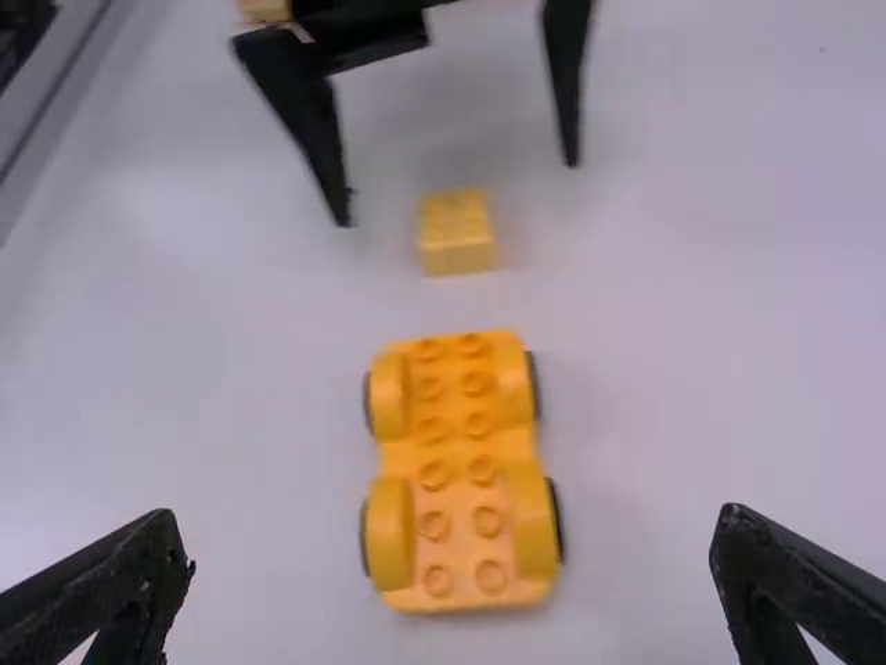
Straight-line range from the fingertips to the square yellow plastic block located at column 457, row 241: 16.0 cm.
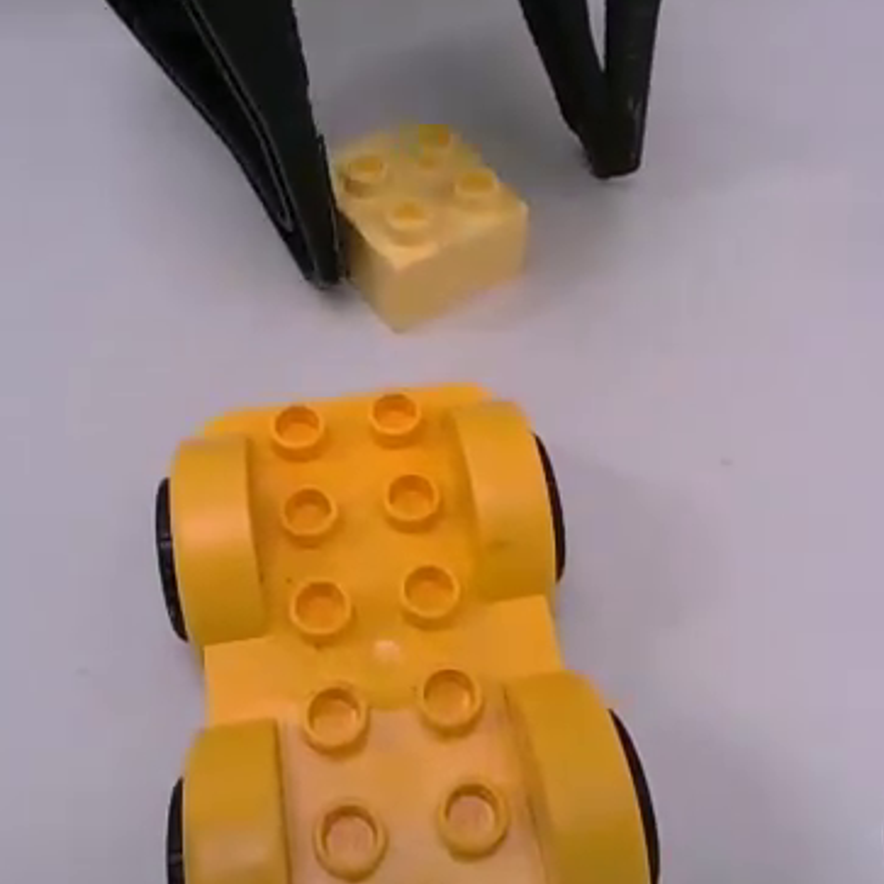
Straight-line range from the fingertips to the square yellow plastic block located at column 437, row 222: 12.3 cm.
